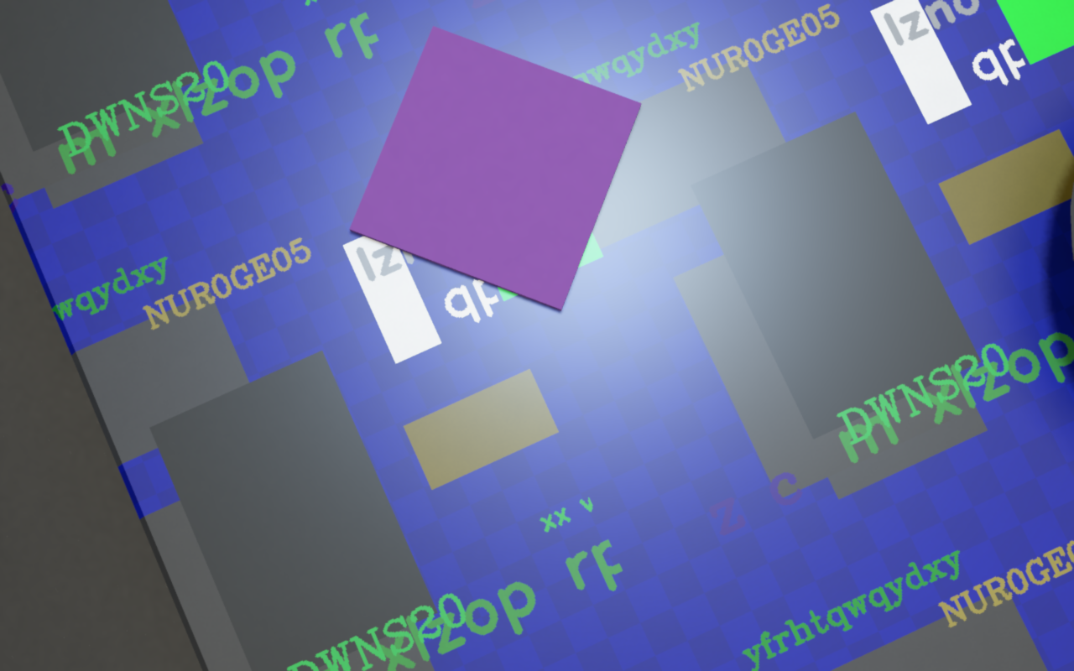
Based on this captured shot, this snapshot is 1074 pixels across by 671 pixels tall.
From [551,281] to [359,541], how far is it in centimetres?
9.0

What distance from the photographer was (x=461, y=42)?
45.2cm

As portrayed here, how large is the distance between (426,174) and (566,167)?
4.0cm

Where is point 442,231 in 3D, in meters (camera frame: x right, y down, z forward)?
(-0.027, -0.029, 0.444)

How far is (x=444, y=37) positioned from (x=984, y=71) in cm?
15.7

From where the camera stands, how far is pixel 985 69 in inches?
17.87

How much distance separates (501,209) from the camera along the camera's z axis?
1.460 feet

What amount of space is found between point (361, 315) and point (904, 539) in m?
0.164

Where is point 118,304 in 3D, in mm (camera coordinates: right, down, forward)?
(-118, -9, 444)

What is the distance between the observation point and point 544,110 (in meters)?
0.449

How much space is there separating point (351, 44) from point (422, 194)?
1.97 inches

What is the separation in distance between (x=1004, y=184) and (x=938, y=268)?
0.032 meters

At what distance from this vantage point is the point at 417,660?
0.429 m

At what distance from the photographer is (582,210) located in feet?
1.460

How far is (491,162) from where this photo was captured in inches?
17.60

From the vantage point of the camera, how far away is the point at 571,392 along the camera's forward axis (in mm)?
440

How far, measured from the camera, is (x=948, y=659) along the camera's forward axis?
429 millimetres

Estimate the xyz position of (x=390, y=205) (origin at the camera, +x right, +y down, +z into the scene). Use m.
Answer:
(-0.042, -0.037, 0.445)
